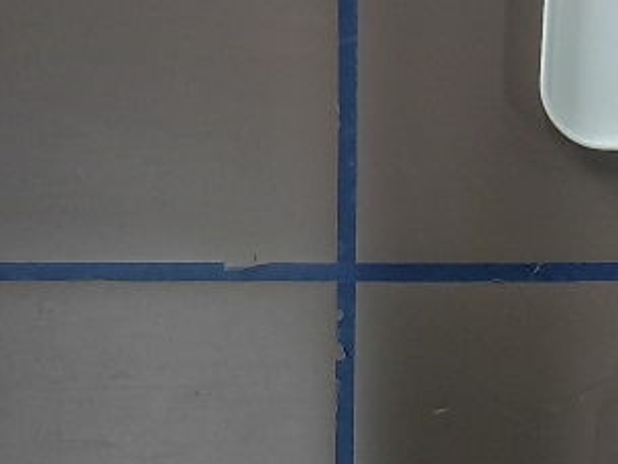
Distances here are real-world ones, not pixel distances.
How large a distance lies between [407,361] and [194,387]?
0.11 m

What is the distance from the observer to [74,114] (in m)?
0.49

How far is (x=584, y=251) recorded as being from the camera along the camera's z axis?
0.49 metres

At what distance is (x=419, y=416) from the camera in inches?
19.55

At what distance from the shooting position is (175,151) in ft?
1.62

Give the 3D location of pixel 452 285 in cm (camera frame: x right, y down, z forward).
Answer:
(7.5, 2.8, 49.2)

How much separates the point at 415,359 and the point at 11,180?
23.0 cm

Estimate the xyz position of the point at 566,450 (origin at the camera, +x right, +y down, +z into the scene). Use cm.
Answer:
(13.7, 11.6, 49.5)

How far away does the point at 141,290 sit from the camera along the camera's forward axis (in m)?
0.50

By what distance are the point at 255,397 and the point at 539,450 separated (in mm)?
154

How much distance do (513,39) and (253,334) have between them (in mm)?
205

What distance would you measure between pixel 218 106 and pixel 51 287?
0.421 ft

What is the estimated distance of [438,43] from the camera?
1.594 feet

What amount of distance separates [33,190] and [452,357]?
23.5 cm

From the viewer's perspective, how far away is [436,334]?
0.49 meters

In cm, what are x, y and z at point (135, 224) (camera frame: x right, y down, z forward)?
(-9.0, -0.4, 49.7)

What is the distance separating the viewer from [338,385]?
0.50 meters

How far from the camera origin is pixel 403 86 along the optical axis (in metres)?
0.49
